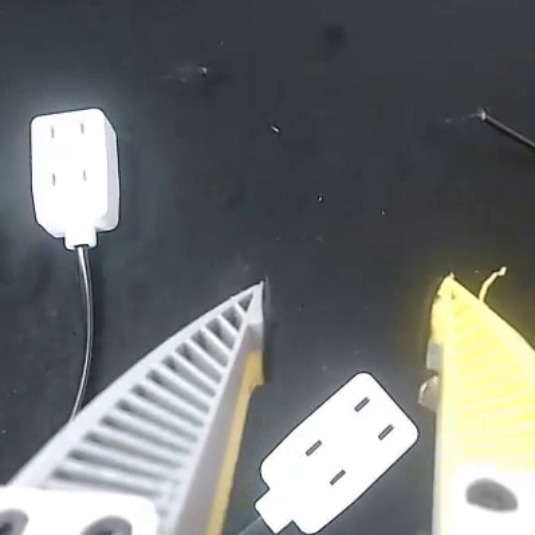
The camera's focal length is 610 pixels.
Input: Range to the white outlet socket? Roughly is fine.
Output: Roughly 219 millimetres.
Input: Can I get the width of the white outlet socket? Roughly is fine.
Output: Roughly 32 millimetres.
Input: I'm curious how long the white outlet socket is. Roughly is fine.
Output: Roughly 61 millimetres.
